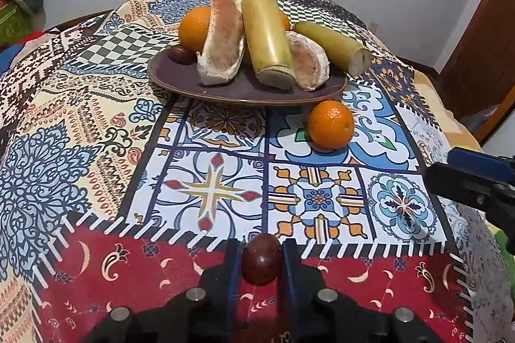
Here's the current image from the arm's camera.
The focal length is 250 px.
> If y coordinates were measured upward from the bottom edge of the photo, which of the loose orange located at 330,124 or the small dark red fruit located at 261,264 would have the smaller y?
the small dark red fruit
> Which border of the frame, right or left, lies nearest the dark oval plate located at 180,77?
left
